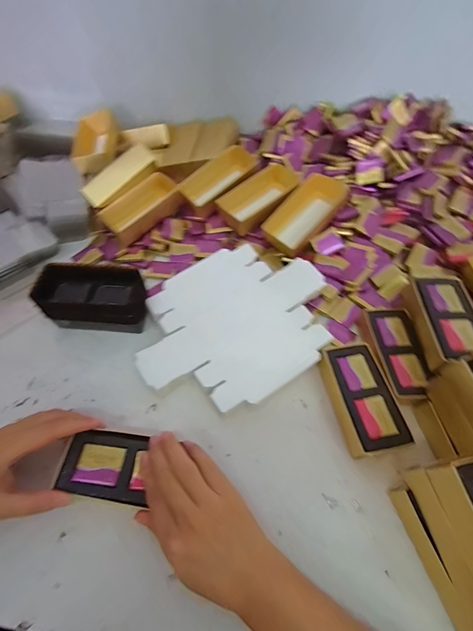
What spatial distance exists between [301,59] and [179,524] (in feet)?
2.298

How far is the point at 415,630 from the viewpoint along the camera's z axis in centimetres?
22.0

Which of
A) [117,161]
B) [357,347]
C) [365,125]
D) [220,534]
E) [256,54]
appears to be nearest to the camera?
[220,534]

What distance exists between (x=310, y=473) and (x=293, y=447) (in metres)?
0.028

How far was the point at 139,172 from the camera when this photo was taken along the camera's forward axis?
1.431 feet

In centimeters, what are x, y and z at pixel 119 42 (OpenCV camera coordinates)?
(-26.2, -60.7, 67.8)

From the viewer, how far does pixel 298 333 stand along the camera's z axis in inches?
13.64

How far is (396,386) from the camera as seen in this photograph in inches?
12.16

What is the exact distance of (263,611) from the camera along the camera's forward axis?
0.649 feet

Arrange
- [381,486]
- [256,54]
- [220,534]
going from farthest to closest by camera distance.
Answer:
[256,54] → [381,486] → [220,534]

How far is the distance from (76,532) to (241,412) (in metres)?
0.185

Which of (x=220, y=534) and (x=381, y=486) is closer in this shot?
(x=220, y=534)

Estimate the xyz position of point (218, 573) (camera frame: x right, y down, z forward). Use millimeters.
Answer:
(-13, 182, 193)

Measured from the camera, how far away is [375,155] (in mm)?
463

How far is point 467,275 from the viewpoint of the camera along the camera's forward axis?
1.259 feet

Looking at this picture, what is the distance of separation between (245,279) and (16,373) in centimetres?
29.5

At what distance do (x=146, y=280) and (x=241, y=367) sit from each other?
0.201 m

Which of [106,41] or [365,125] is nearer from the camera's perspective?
[365,125]

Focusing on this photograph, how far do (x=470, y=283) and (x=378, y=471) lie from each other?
271mm

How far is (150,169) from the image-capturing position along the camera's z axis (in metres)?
0.452

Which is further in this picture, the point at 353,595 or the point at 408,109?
the point at 408,109

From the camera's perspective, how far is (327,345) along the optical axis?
0.333 metres

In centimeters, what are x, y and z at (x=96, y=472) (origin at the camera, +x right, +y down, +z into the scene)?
(-12.5, 14.0, 24.8)
